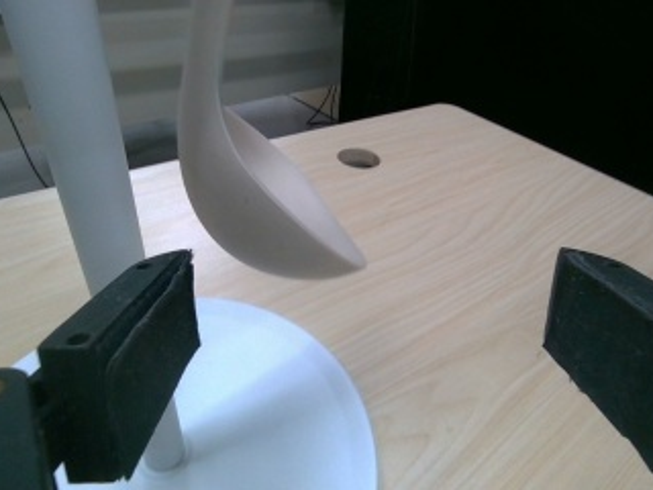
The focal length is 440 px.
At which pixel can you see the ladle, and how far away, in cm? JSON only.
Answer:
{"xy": [268, 219], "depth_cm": 12.5}

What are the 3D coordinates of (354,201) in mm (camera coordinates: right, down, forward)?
(27, -42, 428)

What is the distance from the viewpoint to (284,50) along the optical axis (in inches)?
63.65

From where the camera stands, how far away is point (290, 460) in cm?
21.8

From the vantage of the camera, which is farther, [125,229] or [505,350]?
[505,350]

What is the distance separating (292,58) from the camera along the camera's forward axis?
1.661 m

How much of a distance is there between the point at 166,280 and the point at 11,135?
4.498ft

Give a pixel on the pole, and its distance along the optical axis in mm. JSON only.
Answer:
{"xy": [74, 143], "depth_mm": 111}

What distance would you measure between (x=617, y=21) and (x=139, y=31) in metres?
1.195

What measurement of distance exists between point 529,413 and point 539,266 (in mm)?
153

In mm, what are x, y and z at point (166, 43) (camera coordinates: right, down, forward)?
(-482, -604, 1328)

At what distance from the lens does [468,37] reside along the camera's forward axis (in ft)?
3.981

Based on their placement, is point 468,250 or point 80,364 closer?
point 80,364

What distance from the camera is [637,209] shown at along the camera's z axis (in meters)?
0.472

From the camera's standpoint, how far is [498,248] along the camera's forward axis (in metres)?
0.390

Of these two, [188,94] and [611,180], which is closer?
[188,94]

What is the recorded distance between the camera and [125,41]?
1.251 m

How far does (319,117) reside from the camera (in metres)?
2.114

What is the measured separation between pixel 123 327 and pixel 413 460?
207 millimetres
